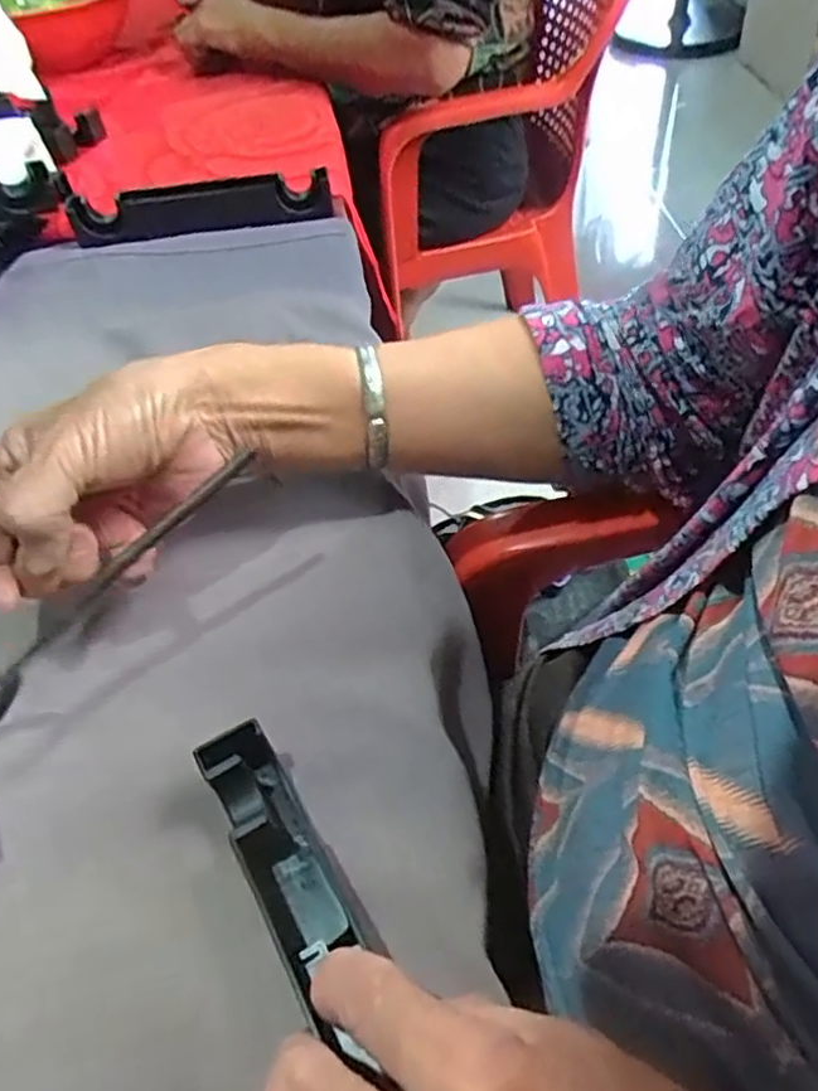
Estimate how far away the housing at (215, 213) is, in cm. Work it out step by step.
Edges: (69, 221), (333, 196)
Actual size ~ 19.7 cm
Apparent size = sqrt((333 - 69)**2 + (221 - 196)**2) = 265 px
Focal length ~ 750 px
Depth = focal length * actual size / apparent size = 750 * 19.7 / 265 = 55.8 cm
